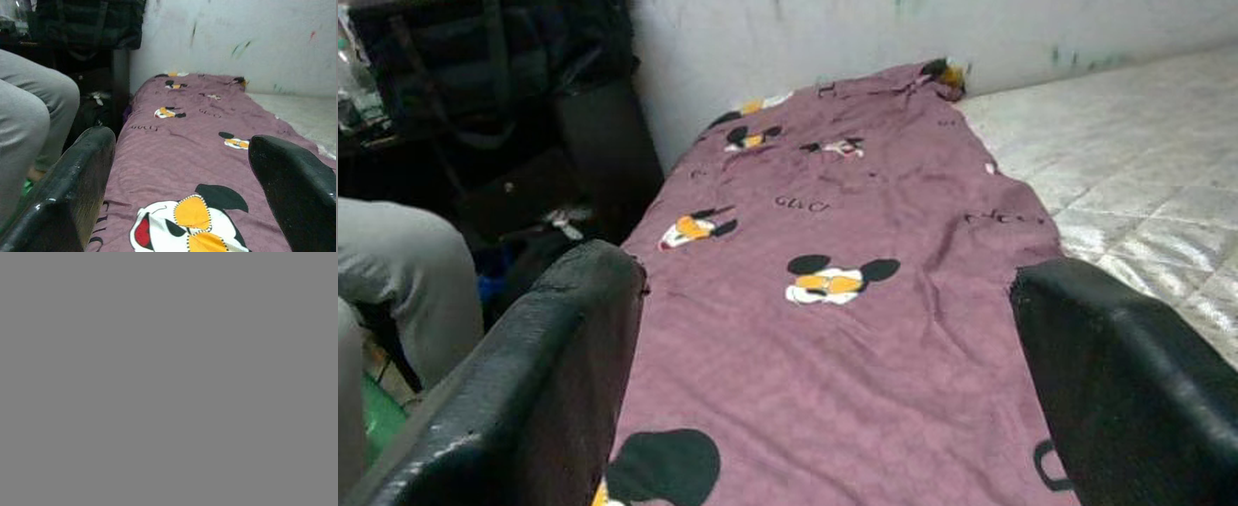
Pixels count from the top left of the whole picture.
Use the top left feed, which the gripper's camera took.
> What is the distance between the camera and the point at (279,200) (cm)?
Maybe 7.7 cm.
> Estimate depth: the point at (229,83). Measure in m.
Looks like 1.362 m.
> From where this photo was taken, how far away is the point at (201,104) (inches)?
That's 39.8 in.
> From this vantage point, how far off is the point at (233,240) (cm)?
Around 34.5 cm.
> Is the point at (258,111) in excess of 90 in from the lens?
Nope.
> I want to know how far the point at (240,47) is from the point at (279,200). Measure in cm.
My estimate is 144.4 cm.
